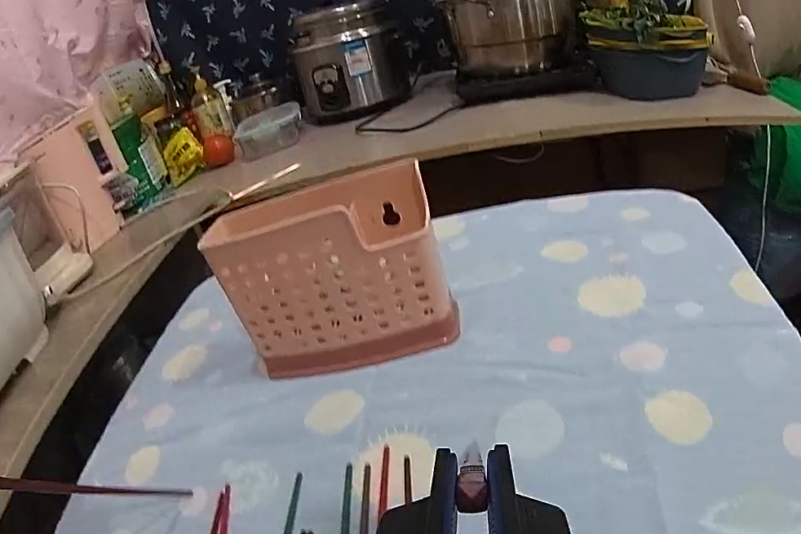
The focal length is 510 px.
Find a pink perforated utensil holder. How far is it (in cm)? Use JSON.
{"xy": [332, 273], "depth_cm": 37.5}
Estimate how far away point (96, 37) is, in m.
0.81
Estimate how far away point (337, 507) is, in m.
0.32
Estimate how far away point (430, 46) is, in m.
1.17
